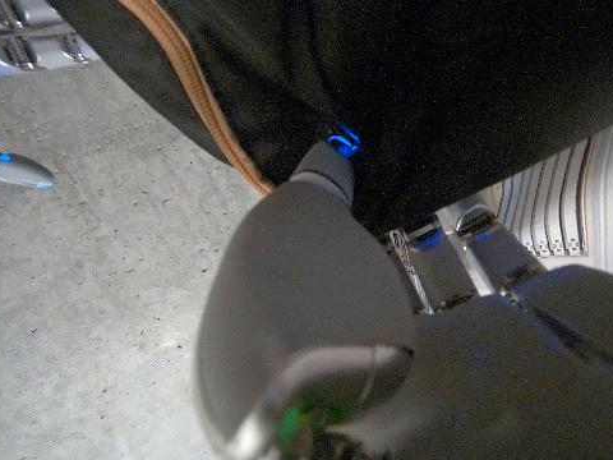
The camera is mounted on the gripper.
### The surface at (x=180, y=428) is how far from the surface at (x=175, y=309)?
31.0 cm

### Using depth, how far is the surface at (x=317, y=93) from the surface at (x=23, y=19)?
21.7 cm

### Distance of the surface at (x=317, y=93) from the lens?
12.0 cm

